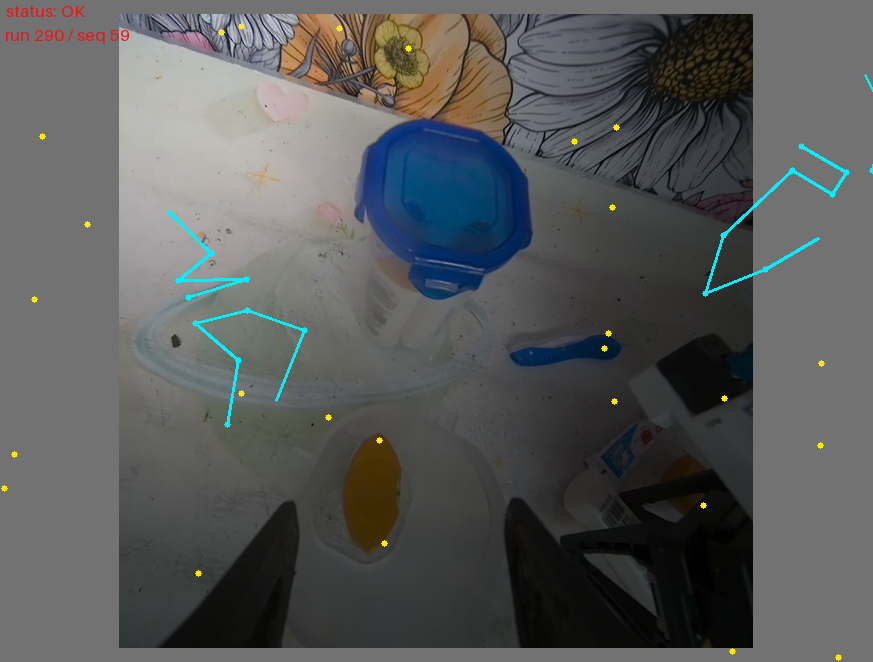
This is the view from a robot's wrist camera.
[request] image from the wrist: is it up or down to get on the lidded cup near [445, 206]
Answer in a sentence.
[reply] For the fingers to point right at the lidded cup near [445, 206], the wrist-cam view says move up.
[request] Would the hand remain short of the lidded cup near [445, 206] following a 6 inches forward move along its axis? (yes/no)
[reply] No.
